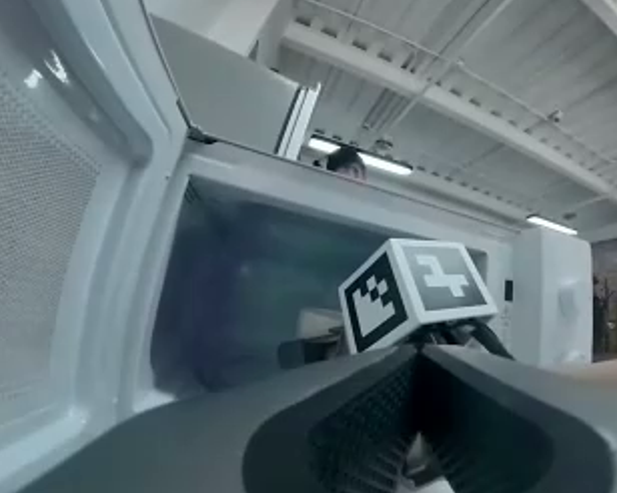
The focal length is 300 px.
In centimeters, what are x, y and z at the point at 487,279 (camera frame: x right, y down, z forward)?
(15.9, 3.5, 24.3)

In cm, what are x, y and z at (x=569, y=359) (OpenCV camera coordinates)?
(22.8, 11.8, 20.4)

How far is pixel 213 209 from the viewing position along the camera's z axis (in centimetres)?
34.3

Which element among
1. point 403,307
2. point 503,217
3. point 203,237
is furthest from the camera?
point 503,217

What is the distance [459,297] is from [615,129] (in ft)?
10.27

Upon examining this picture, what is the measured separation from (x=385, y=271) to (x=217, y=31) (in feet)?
5.34

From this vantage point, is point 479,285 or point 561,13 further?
point 561,13

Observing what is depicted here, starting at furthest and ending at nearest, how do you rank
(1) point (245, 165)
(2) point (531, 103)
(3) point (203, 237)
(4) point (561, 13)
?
(2) point (531, 103) → (4) point (561, 13) → (3) point (203, 237) → (1) point (245, 165)

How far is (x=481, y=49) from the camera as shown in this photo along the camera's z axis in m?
1.60

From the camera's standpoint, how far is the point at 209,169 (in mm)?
226

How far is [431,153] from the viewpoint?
10.174 feet

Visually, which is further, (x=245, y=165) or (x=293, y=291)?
(x=293, y=291)

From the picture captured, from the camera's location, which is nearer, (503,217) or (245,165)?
(245,165)

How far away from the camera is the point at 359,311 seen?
217 mm

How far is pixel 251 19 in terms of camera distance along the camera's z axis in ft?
4.55

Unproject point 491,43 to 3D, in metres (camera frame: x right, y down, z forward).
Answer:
(1.154, -1.421, 1.521)

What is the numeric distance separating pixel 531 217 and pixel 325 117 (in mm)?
2966

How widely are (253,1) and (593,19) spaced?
6.776 feet

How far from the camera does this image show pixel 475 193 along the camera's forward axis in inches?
139.01

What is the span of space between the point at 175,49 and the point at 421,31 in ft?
5.93

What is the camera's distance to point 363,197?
0.782ft

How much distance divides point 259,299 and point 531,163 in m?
3.36

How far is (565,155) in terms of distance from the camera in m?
2.25
